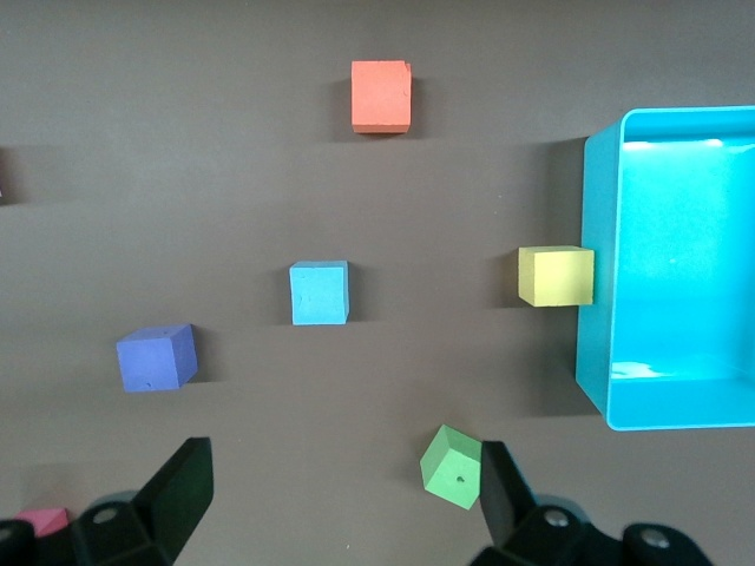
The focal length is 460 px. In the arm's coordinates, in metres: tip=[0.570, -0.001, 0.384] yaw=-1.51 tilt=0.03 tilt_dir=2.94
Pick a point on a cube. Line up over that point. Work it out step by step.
Cube: at (450, 465)
Spot straight below the gripper: (370, 288)
Gap right in the image ≈ 0.088 m
Gap up in the image ≈ -0.198 m
Image right, in the arm's axes = (cos(yaw), sin(yaw)) = (cos(-1.51), sin(-1.51)) = (0.061, -0.998)
Image up, in the arm's axes = (-sin(yaw), cos(yaw)) = (0.998, 0.061)
Move = gap right × image right + gap up × image up = 0.088 × (0.061, -0.998) + (-0.198) × (0.998, 0.061) = (-0.192, -0.100) m
Target = tip + move = (0.570, -0.001) + (-0.192, -0.100) = (0.378, -0.101) m
Distance to move = √((-0.192)² + (-0.100)²) = 0.216 m
Lined up already (within 0.02 m)? 0.216 ≥ 0.02, so no
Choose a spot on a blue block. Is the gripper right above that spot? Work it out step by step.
Blue block: at (158, 354)
Spot straight below the gripper: (370, 288)
Gap right in the image ≈ -0.233 m
Gap up in the image ≈ -0.061 m
Image right, in the arm's axes = (cos(yaw), sin(yaw)) = (cos(-1.51), sin(-1.51)) = (0.061, -0.998)
Image up, in the arm's axes = (-sin(yaw), cos(yaw)) = (0.998, 0.061)
Move = gap right × image right + gap up × image up = -0.233 × (0.061, -0.998) + (-0.061) × (0.998, 0.061) = (-0.075, 0.229) m
Target = tip + move = (0.570, -0.001) + (-0.075, 0.229) = (0.495, 0.228) m
Distance to move = √((-0.075)² + 0.229²) = 0.241 m
Lined up (within 0.02 m)? 0.241 ≥ 0.02, so no
